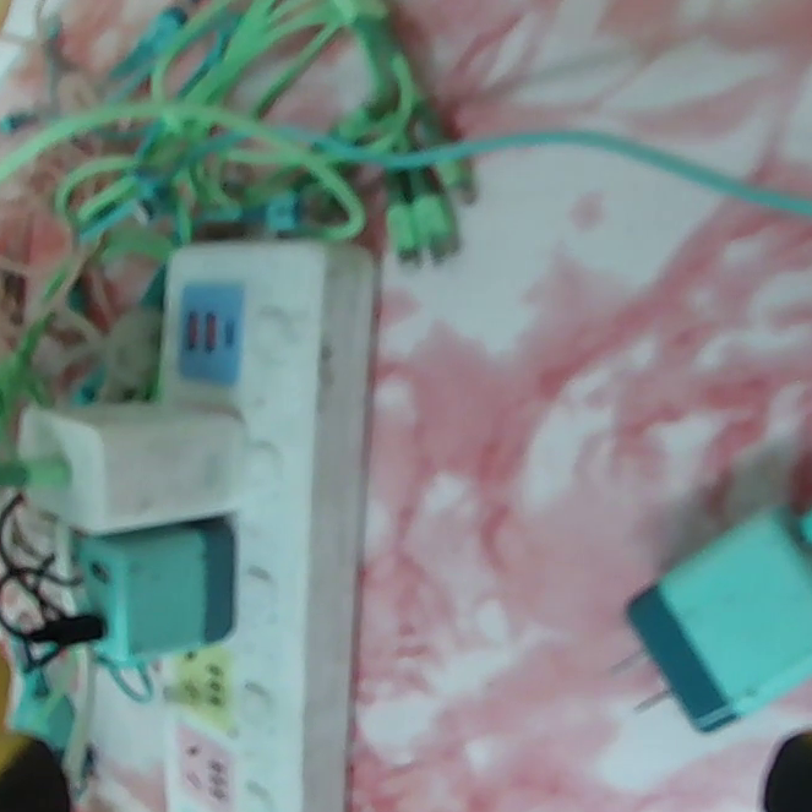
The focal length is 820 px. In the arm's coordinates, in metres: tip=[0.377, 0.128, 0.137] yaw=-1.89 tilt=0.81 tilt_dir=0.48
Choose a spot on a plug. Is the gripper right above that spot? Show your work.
Plug: at (746, 616)
Going straight down, the gripper lands at: (706, 634)
Offset right in the image ≈ 0.009 m
Offset up in the image ≈ 0.005 m
Image right, in the arm's axes = (cos(yaw), sin(yaw)) = (cos(-1.89), sin(-1.89)) = (-0.314, -0.949)
Image up, in the arm's axes = (-sin(yaw), cos(yaw)) = (0.949, -0.314)
Move = offset right × image right + offset up × image up = 0.009 × (-0.314, -0.949) + 0.005 × (0.949, -0.314) = (0.002, -0.010) m
New position = tip + move = (0.377, 0.128) + (0.002, -0.010) = (0.379, 0.118) m
Distance to move = √(0.002² + (-0.010)²) = 0.010 m
Lined up (within 0.02 m)? 0.010 < 0.02, so yes
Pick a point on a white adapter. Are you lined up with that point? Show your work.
White adapter: at (142, 464)
Going straight down, the gripper lands at: (706, 634)
Offset right in the image ≈ -0.147 m
Offset up in the image ≈ 0.040 m
Image right, in the arm's axes = (cos(yaw), sin(yaw)) = (cos(-1.89), sin(-1.89)) = (-0.314, -0.949)
Image up, in the arm's axes = (-sin(yaw), cos(yaw)) = (0.949, -0.314)
Move = offset right × image right + offset up × image up = -0.147 × (-0.314, -0.949) + 0.040 × (0.949, -0.314) = (0.084, 0.127) m
New position = tip + move = (0.377, 0.128) + (0.084, 0.127) = (0.461, 0.255) m
Distance to move = √(0.084² + 0.127²) = 0.152 m
Lined up (within 0.02 m)? 0.152 ≥ 0.02, so no
